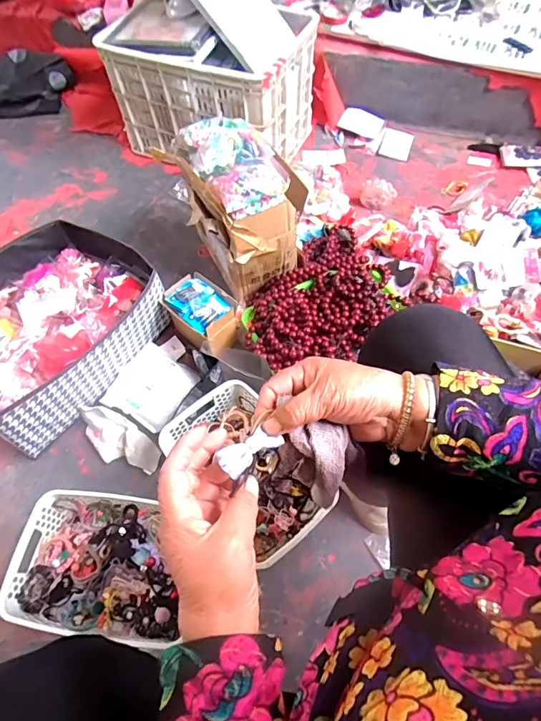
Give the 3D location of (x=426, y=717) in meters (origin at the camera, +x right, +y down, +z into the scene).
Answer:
(0.067, 0.153, 0.182)

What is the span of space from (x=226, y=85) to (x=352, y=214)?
44.5 centimetres

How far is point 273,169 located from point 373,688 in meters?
0.829

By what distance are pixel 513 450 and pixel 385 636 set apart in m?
0.159

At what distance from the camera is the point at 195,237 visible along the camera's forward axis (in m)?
1.181

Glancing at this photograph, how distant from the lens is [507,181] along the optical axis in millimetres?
1204

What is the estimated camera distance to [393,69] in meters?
1.265

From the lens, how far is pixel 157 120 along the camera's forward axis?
4.081ft

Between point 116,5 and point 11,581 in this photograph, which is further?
point 116,5

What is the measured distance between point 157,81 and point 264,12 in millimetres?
360

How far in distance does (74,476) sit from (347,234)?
811 mm

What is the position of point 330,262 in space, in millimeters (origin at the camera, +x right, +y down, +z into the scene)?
(140, -226, 982)

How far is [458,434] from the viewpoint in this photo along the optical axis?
1.042 ft

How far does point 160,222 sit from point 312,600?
1.017m

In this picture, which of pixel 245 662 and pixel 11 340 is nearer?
pixel 245 662

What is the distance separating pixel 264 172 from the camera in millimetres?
824

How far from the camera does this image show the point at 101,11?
1.439 meters

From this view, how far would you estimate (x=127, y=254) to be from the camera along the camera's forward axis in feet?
3.005

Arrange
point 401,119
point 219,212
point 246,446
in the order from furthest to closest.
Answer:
point 401,119 > point 219,212 > point 246,446

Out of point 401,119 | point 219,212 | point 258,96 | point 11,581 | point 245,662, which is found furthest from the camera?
point 401,119

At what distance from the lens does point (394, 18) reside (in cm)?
138.9

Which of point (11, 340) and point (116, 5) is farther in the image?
point (116, 5)

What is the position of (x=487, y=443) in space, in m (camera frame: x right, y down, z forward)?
(0.161, 0.062, 0.315)
